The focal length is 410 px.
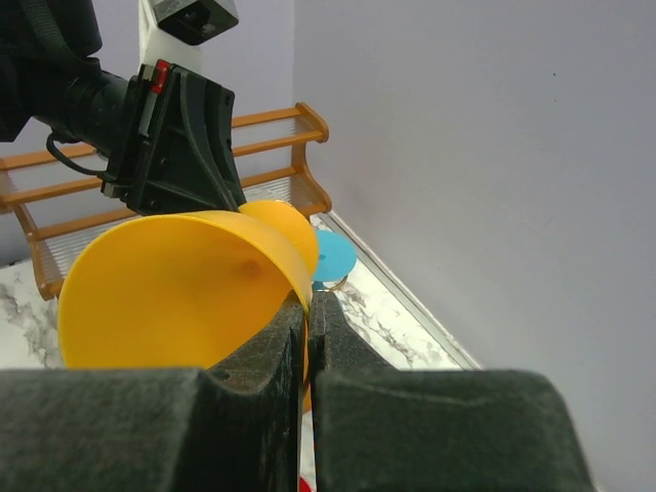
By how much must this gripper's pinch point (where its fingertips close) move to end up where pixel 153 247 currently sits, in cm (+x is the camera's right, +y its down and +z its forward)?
(-6.0, -1.8, 0.3)

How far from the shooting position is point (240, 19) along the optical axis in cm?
79.6

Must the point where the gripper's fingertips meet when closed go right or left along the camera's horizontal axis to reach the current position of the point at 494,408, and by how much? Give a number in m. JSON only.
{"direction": "right", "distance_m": 0.020}

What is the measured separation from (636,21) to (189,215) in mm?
506

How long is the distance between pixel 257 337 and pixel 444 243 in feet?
2.25

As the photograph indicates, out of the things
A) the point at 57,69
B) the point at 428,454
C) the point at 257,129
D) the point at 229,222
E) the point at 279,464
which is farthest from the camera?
the point at 257,129

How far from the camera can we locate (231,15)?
0.871 feet

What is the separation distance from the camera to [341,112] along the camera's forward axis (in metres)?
0.86

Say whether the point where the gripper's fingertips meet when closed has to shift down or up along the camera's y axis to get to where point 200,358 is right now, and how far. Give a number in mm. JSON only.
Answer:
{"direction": "down", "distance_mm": 31}

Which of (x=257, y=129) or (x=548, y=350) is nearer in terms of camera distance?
(x=548, y=350)

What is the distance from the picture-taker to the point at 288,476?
0.250 ft

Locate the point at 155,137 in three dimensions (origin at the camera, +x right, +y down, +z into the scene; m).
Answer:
(-0.114, -0.072, 0.261)

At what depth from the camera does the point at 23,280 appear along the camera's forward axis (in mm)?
767

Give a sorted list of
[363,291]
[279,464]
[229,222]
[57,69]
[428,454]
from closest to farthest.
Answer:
[428,454] < [279,464] < [229,222] < [57,69] < [363,291]

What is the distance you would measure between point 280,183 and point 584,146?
552mm

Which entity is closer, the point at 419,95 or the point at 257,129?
the point at 419,95

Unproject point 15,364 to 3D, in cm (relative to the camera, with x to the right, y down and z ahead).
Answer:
(-51.4, 19.1, 65.3)

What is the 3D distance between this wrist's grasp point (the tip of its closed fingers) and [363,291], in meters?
0.71

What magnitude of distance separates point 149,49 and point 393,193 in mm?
609

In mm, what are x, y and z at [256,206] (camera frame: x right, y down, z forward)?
(-51, -29, 281)

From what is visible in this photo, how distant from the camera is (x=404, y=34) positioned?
0.65 meters

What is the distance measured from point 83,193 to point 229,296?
61.2 cm

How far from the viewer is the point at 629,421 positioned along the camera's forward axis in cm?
56.3

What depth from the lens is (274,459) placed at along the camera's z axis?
6.1cm

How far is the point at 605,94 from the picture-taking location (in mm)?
454

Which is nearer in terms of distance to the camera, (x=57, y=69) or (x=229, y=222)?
(x=229, y=222)

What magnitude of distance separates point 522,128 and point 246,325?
0.51 metres
